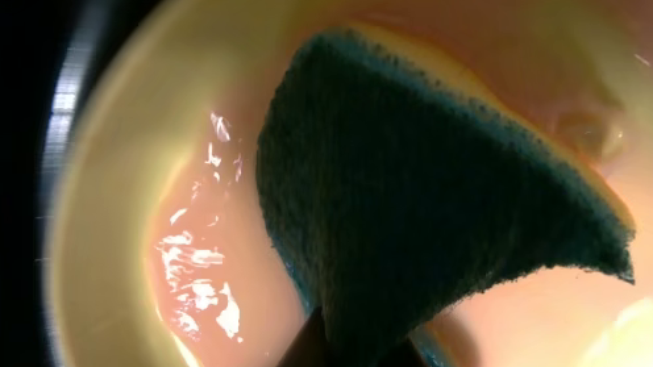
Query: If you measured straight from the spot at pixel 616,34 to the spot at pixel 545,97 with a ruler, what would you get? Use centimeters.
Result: 1.7 cm
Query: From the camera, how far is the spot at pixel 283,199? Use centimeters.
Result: 8.6 cm
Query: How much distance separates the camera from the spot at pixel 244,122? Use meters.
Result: 0.087 m
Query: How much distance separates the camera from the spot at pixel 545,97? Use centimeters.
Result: 8.2 cm
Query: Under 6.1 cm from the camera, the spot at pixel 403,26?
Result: no
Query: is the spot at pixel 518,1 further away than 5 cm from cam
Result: yes
